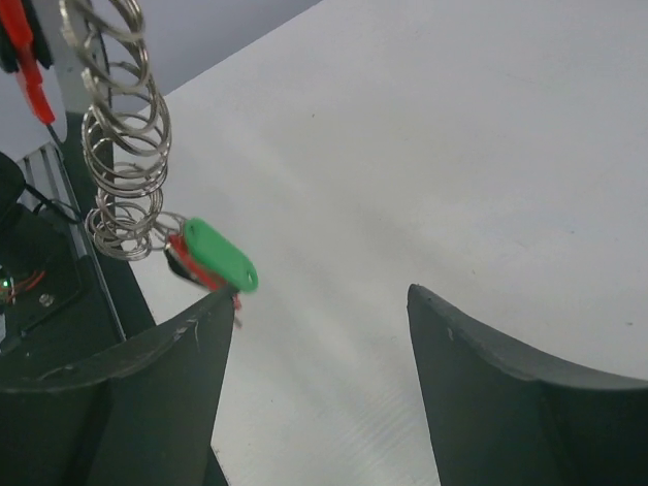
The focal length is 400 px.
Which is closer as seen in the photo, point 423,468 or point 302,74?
point 423,468

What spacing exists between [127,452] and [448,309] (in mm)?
89

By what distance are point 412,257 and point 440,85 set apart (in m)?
0.248

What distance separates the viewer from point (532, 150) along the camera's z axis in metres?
0.360

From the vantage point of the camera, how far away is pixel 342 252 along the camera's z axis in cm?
34.7

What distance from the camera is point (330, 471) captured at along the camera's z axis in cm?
23.9

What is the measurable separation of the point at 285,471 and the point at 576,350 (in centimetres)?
19.5

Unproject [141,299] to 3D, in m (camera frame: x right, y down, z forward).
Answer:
(-0.173, 0.054, 0.380)

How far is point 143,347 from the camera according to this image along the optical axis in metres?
0.090

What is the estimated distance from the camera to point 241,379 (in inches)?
11.64

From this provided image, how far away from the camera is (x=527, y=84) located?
0.422 m

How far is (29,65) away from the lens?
154 mm

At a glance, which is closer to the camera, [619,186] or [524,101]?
[619,186]

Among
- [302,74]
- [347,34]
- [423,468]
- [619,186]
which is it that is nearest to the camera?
[423,468]

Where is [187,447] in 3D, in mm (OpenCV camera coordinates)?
(-34, 51, 99)

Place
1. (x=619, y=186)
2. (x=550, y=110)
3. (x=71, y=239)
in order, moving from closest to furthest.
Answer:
(x=619, y=186)
(x=550, y=110)
(x=71, y=239)

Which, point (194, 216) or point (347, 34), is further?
point (347, 34)

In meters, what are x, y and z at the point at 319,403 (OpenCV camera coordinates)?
(-0.003, 0.108, 0.268)

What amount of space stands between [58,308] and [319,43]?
509 millimetres

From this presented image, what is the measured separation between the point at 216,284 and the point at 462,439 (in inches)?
4.54

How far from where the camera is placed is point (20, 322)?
0.397m

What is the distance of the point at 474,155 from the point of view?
377 millimetres
